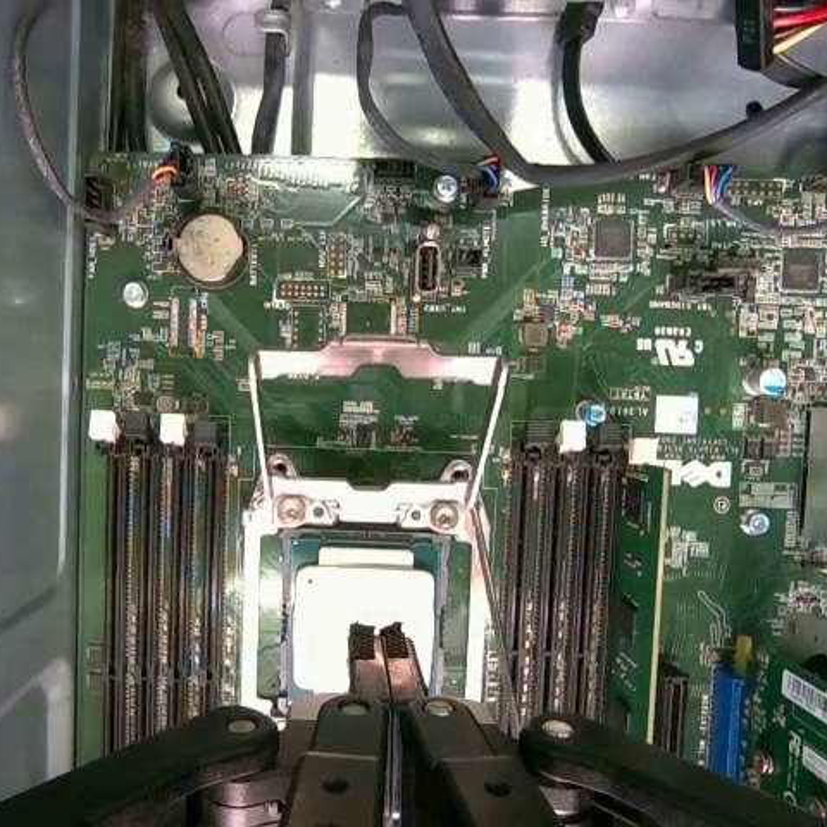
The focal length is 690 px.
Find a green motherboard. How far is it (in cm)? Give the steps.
Position in the image: (605, 362)
Edge pixels: (83, 456), (803, 478)
Size in the image = √((803 - 83)² + (478 - 456)²) = 720 px
Real size ≈ 22.6 cm
Depth = focal length · real size / size in the image = 690 · 22.6 / 720 = 21.7 cm
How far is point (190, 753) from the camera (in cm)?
9.8
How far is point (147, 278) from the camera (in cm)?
21.3
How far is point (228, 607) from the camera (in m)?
0.216
